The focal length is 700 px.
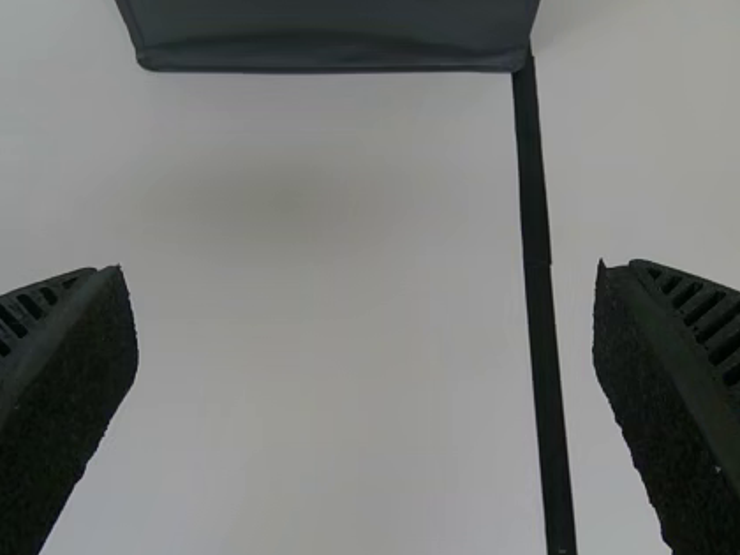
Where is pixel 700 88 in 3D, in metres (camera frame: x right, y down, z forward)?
(0.259, -0.148, 0.518)

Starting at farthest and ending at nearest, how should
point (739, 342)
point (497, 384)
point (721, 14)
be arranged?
point (721, 14) > point (497, 384) > point (739, 342)

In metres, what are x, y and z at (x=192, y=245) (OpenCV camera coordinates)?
(-0.119, -0.022, 0.474)

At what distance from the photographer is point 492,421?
0.43 metres

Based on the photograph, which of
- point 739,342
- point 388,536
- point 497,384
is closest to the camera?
point 739,342

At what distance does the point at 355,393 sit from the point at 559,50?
1.030 feet

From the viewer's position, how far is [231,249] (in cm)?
47.3

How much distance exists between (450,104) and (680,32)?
0.21m

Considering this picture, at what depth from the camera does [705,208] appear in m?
0.48

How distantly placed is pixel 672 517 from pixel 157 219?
17.44 inches

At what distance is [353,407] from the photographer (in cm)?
43.2

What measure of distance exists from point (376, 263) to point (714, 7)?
366 mm

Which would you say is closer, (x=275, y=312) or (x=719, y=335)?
(x=719, y=335)

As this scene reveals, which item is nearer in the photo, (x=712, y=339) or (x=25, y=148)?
(x=712, y=339)

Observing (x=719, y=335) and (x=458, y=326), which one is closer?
(x=719, y=335)

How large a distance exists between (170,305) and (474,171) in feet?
0.75

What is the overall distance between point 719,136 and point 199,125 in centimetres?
38.9

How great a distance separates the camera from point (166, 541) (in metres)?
0.41

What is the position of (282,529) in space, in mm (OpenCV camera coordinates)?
(-49, 144, 407)

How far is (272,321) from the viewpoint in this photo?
0.45 metres

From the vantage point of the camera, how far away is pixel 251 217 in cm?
48.2

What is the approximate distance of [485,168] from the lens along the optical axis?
0.49m

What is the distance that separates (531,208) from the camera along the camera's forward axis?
18.96 inches
